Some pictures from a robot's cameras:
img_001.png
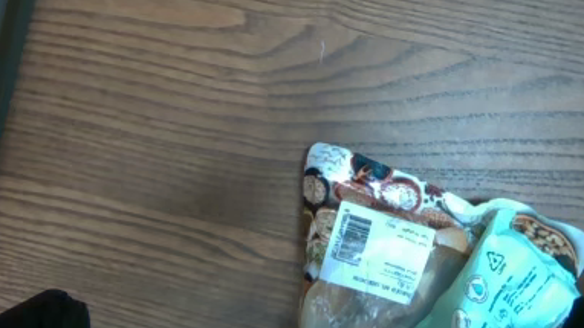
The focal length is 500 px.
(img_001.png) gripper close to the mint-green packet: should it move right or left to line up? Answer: right
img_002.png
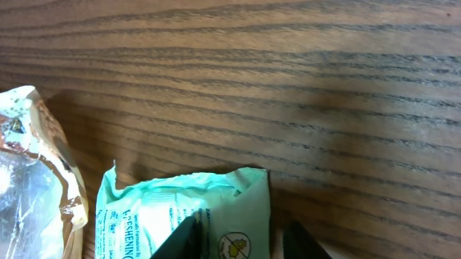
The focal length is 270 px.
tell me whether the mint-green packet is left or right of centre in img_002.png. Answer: left
